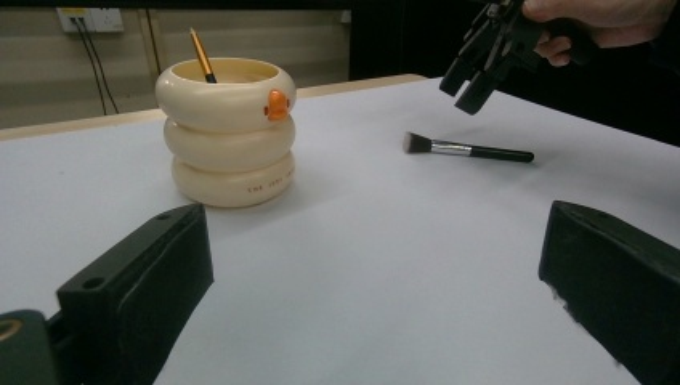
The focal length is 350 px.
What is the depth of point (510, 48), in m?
0.307
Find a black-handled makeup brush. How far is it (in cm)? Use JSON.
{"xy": [469, 149], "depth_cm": 39.3}
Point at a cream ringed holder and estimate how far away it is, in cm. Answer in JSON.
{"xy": [225, 133], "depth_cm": 24.7}
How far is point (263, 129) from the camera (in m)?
0.254
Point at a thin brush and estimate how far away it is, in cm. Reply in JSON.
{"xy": [199, 53], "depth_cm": 28.0}
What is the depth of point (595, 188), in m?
0.359
